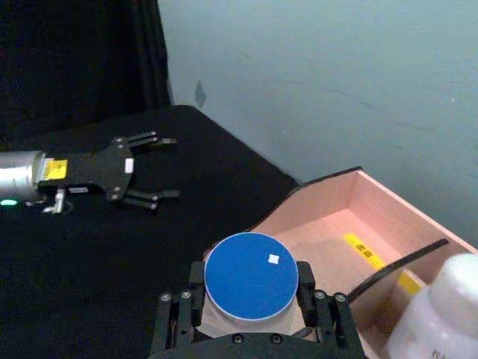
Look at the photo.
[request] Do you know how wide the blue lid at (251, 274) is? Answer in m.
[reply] The width across the blue lid at (251, 274) works out to 0.046 m.
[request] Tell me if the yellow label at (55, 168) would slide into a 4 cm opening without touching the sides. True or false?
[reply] true
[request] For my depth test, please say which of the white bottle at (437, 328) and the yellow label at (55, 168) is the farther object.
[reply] Of the white bottle at (437, 328) and the yellow label at (55, 168), the one sitting further away is the yellow label.
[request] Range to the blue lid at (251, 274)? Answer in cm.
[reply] Seen from the camera, the blue lid at (251, 274) lies at a depth of 14.5 cm.
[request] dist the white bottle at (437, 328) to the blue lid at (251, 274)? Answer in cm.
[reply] Measured point to point, the white bottle at (437, 328) and the blue lid at (251, 274) are 10.5 cm apart.
